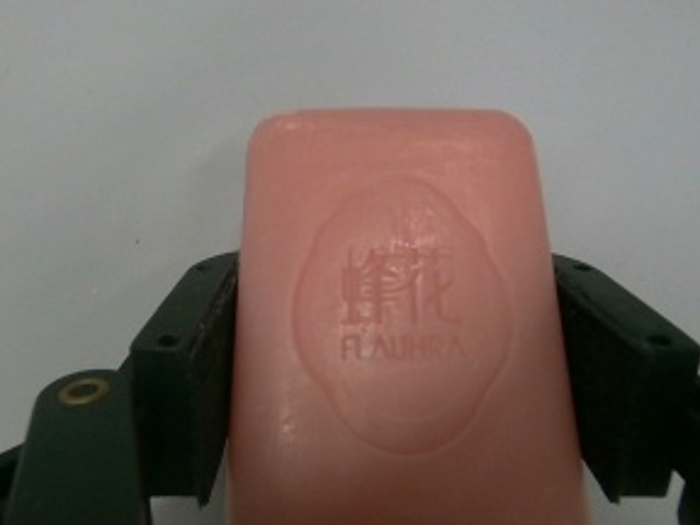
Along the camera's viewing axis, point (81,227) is 11.3 centimeters out.
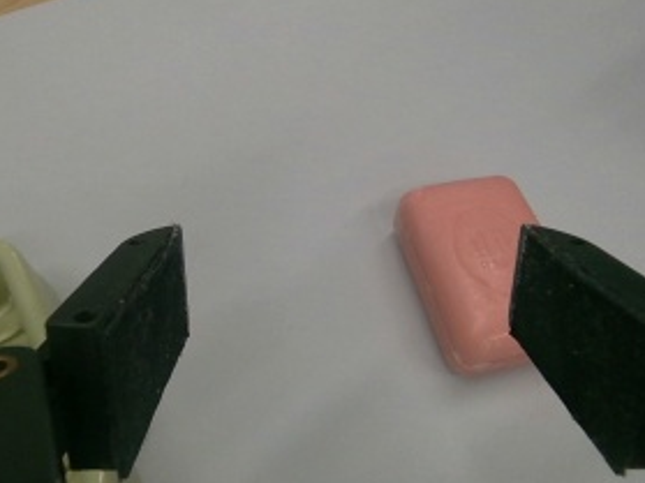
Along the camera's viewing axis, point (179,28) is 30.8 centimeters out.
